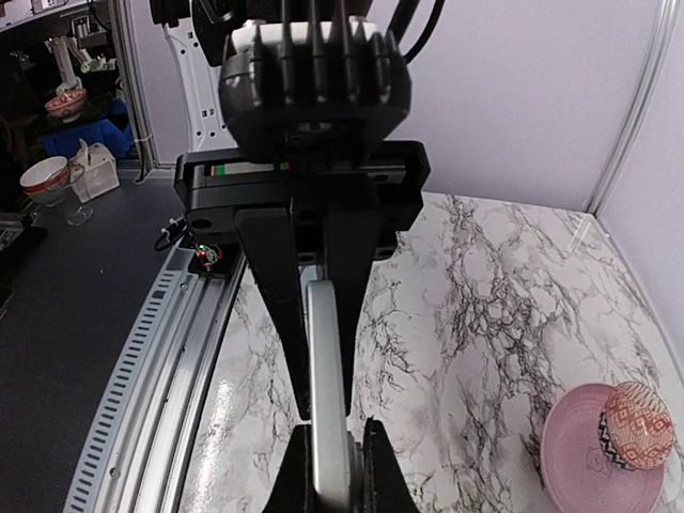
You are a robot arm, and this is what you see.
the spot at pixel (532, 31) camera depth: 511mm
the spot at pixel (307, 90) distance to camera: 64mm
the spot at pixel (142, 419) to the spot at pixel (532, 31) dist: 834mm
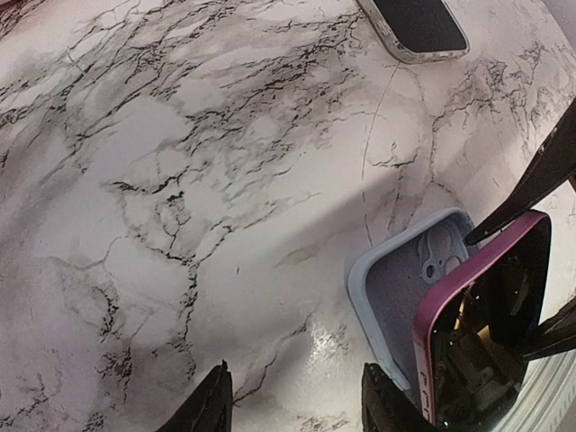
the spot at pixel (244, 120) camera depth: 121mm
the spot at pixel (471, 20) distance to camera: 182mm
the spot at pixel (58, 243) to the spot at pixel (395, 29) dist: 194mm
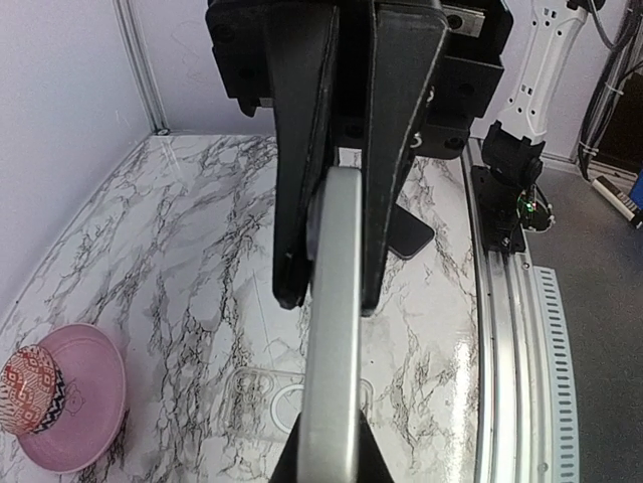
the spot at pixel (153, 447) camera depth: 291mm
the spot at pixel (90, 468) distance to camera: 265mm
the spot at pixel (153, 447) to the spot at pixel (423, 179) dist: 550mm
